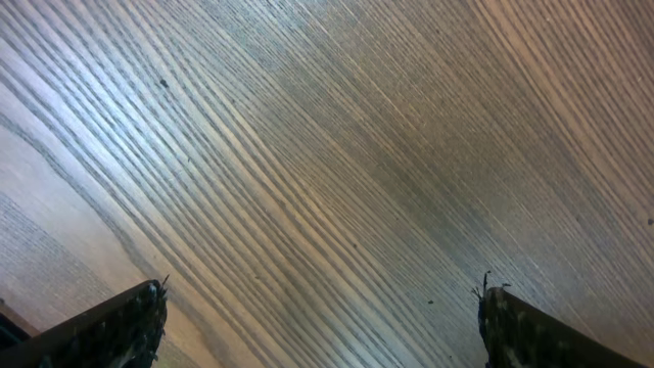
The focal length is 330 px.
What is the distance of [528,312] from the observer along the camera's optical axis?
7.6 centimetres

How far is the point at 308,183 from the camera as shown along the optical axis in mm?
189

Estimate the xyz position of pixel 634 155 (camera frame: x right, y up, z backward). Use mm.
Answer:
(159, 15, -170)

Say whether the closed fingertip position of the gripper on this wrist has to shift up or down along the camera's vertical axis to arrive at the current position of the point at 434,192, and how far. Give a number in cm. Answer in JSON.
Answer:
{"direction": "up", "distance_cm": 2.9}

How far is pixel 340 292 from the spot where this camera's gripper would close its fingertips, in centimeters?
11.8

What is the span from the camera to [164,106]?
183 millimetres

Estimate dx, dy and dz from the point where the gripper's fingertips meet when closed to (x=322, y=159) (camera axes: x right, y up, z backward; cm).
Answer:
(-0.2, 4.8, -8.9)

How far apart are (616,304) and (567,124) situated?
11.6 centimetres

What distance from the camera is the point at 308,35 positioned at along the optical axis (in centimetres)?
16.7

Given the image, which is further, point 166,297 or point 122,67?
point 166,297

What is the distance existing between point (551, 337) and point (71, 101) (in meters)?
0.239

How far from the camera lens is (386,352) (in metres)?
0.217

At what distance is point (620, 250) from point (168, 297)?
0.908 ft

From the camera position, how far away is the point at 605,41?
0.157m

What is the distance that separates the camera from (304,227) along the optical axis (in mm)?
197

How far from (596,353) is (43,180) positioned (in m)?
0.268

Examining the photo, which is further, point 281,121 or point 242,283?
point 242,283

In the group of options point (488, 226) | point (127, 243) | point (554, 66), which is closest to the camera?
point (554, 66)

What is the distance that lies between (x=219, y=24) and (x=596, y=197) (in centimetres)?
22.0

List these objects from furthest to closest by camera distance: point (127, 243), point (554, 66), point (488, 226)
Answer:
point (127, 243) > point (488, 226) > point (554, 66)

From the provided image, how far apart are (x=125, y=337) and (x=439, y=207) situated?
6.19 inches

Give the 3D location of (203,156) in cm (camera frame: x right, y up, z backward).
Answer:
(-7.1, 1.6, -18.9)

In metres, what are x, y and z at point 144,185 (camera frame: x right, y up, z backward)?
(-0.110, 0.000, -0.197)

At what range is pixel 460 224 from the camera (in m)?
0.188

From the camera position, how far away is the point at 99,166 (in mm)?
196

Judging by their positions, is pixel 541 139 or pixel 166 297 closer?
pixel 541 139

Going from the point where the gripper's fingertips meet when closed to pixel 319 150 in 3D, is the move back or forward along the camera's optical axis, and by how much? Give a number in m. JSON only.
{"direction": "forward", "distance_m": 0.088}
